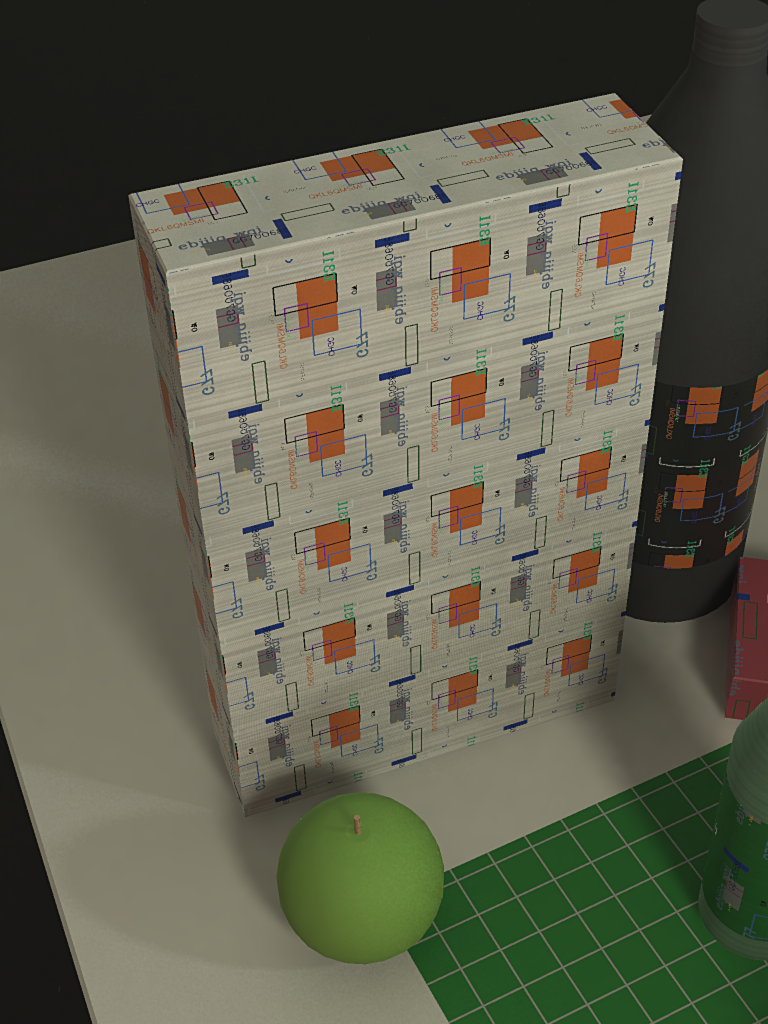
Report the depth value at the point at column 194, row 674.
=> Approx. 29.9 inches.
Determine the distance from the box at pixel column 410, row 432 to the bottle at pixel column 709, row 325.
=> Approx. 6.3 inches.
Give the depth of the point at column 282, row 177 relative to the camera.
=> Approx. 20.9 inches.
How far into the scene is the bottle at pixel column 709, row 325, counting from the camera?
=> Approx. 25.6 inches.
